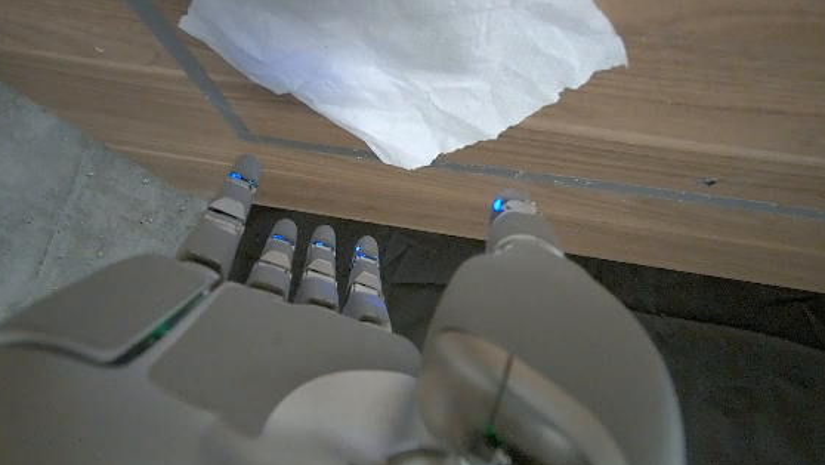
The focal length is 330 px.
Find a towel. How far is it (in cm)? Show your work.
Location: (411, 40)
Edges: (226, 60), (627, 60)
Size in the image = 627 - 226 = 401 px
True size ≈ 23.7 cm
Depth = focal length × true size / size in the image = 330 × 23.7 / 401 = 19.5 cm
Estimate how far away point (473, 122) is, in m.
0.240
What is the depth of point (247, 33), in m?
0.191
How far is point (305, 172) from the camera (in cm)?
39.5
